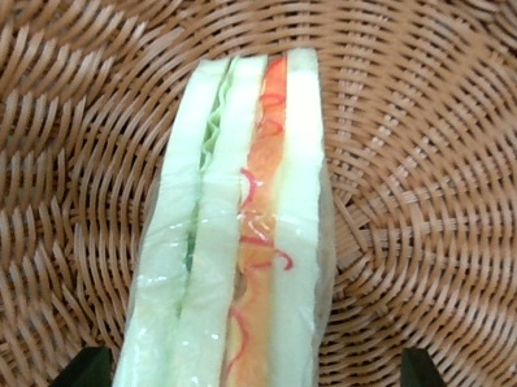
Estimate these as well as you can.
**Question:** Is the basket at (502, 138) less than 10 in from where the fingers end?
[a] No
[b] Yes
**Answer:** b

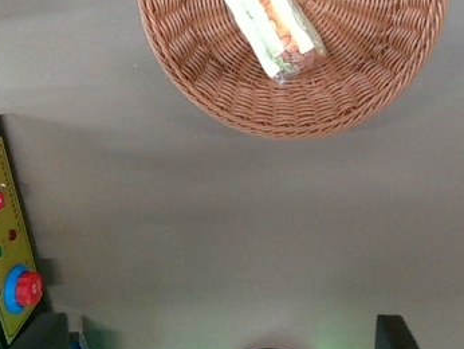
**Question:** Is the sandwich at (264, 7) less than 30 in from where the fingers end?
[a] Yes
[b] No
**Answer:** a

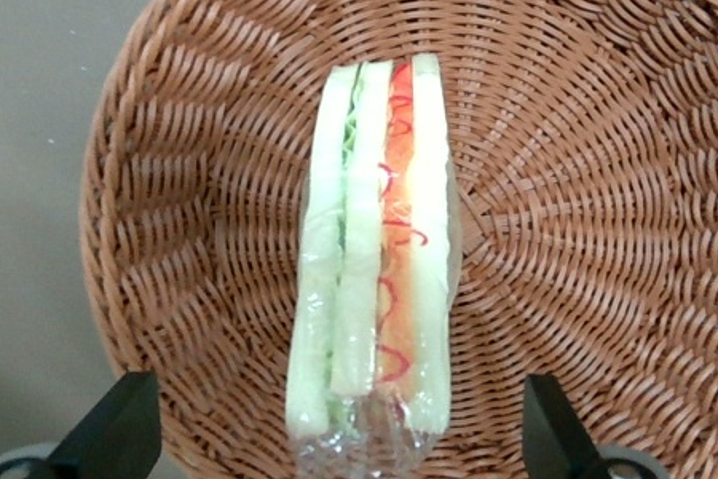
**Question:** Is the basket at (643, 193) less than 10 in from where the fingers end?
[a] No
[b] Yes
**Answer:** b

